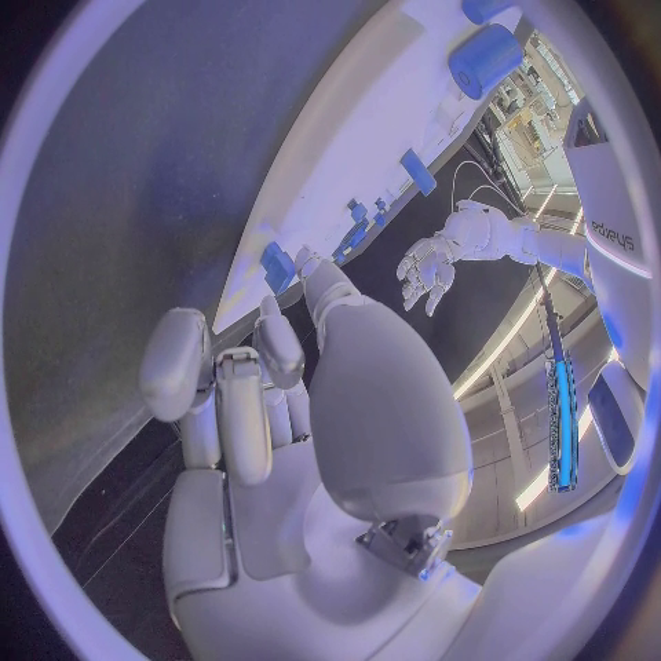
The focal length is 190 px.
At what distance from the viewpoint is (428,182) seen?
5.15 inches

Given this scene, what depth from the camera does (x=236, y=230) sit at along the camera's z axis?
0.091 metres

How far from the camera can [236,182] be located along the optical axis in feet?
0.218

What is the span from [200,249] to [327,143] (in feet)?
0.238

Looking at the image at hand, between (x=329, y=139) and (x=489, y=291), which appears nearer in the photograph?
(x=329, y=139)

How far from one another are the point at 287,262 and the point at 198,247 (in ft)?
0.190

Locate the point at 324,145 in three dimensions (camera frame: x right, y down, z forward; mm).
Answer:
(0, -63, 65)

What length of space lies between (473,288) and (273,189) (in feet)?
4.459

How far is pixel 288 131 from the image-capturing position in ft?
0.208

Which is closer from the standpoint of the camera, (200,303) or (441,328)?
(200,303)

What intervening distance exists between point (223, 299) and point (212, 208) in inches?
2.93

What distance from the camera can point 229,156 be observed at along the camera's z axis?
5.3cm

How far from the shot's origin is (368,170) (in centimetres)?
11.0

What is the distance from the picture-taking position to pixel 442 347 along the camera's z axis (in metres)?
1.102

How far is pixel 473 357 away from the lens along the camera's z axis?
3.638 feet

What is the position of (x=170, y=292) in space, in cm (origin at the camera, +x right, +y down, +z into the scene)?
(-8.3, -1.6, 7.9)

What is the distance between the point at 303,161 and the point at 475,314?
142.4 centimetres

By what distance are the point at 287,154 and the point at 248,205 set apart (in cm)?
3.0

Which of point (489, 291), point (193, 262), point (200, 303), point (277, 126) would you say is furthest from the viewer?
point (489, 291)

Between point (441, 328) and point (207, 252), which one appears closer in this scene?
point (207, 252)

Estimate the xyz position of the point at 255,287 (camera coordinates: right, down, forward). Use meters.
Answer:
(-0.063, -0.031, 0.162)

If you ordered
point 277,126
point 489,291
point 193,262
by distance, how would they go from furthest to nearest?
point 489,291
point 193,262
point 277,126

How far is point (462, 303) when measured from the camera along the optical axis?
39.92 inches
